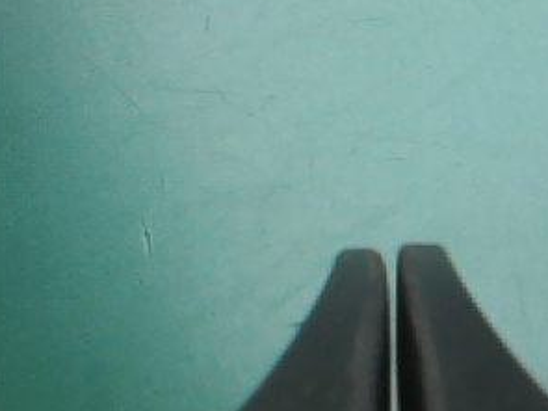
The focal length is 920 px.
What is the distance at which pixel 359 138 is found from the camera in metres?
0.276

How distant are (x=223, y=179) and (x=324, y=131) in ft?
0.108

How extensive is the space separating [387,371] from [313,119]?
0.604 ft

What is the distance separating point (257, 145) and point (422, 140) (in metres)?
0.050

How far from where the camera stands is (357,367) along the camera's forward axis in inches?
3.51

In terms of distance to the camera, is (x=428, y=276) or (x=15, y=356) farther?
(x=15, y=356)

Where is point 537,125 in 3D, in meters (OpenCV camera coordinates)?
(0.081, -0.024, 0.276)

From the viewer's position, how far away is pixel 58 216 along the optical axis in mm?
272

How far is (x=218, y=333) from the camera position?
26.1cm

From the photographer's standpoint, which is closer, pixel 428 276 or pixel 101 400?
pixel 428 276

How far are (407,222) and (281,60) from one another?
0.212ft

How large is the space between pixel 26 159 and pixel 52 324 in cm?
4.9

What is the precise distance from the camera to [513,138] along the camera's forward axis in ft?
0.902

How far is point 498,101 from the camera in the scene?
279 millimetres

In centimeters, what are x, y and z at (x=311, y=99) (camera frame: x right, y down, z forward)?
(1.1, -3.2, 28.1)

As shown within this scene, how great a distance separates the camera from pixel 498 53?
0.284 m

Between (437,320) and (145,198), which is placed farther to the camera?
(145,198)

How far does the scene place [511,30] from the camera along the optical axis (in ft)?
0.940

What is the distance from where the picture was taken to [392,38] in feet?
0.940

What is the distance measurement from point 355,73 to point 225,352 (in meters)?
0.091

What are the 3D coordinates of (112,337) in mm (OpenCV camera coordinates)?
(-42, 34, 262)
